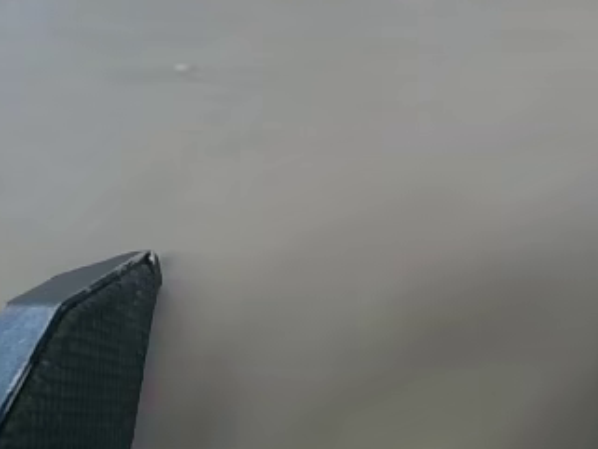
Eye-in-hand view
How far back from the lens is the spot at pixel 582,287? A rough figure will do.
0.10 m
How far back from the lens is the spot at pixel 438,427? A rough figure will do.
0.09 m
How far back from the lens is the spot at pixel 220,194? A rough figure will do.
0.12 m
